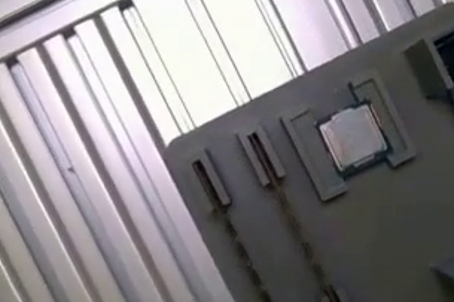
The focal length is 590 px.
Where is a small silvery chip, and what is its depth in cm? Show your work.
Location: (355, 140)
Endpoints: (341, 110), (364, 162)
Span in pixels = sqrt((364 - 341)^2 + (162 - 110)^2) = 57 px
Real span ≈ 3.4 cm
Depth = focal length * real span / span in pixels = 590 * 3.4 / 57 = 35.2 cm
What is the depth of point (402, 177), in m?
0.363
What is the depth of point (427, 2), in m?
0.369
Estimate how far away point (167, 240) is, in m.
0.368
